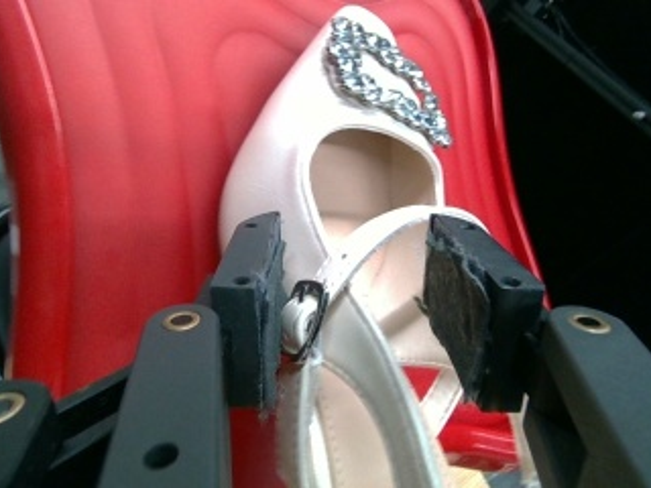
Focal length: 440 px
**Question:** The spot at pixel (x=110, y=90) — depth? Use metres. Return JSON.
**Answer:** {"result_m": 0.137}

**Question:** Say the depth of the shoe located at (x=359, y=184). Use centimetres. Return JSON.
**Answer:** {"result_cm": 18.1}

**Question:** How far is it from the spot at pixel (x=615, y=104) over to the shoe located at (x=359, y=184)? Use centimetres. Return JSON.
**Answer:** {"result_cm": 114.8}

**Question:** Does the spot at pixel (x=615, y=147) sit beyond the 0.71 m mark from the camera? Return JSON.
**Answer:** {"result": true}

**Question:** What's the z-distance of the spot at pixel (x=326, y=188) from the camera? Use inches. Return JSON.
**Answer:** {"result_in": 6.8}

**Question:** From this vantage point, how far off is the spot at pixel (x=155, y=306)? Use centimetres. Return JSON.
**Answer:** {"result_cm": 13.8}

